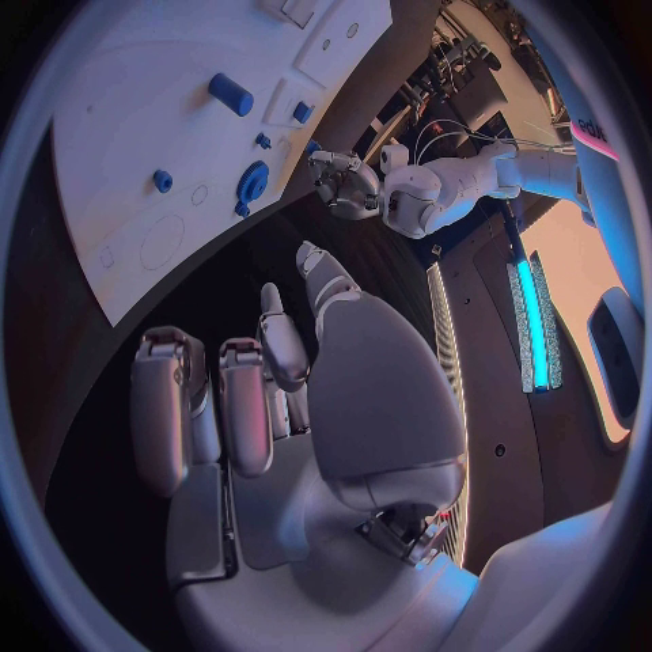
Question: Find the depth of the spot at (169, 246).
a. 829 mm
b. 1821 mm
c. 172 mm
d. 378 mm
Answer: c.

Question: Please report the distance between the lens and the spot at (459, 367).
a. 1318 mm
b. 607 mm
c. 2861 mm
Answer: a.

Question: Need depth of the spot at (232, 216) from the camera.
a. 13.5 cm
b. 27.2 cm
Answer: b.

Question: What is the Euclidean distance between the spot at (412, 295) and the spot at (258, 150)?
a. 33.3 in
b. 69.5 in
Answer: b.

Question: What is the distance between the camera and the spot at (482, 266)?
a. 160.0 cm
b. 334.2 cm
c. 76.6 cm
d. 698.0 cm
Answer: a.

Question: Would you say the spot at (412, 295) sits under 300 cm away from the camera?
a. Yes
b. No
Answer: a.

